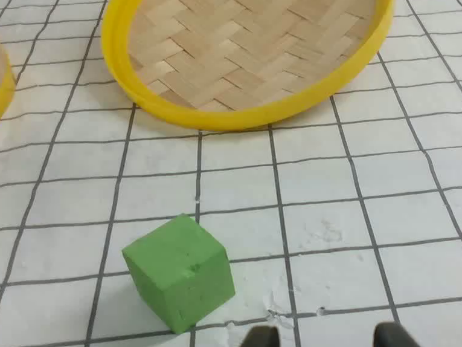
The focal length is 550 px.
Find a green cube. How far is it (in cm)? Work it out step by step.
Pixel: (177, 262)
Edges: (154, 230), (209, 312)
Apparent span = sqrt((209 - 154)^2 + (312 - 230)^2) = 99 px
Physical span: about 4.4 cm
Distance from the camera = focal length * physical span / apparent span = 550 * 4.4 / 99 = 24.4 cm
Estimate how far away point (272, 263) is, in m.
0.277
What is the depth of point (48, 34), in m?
0.478
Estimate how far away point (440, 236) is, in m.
0.287
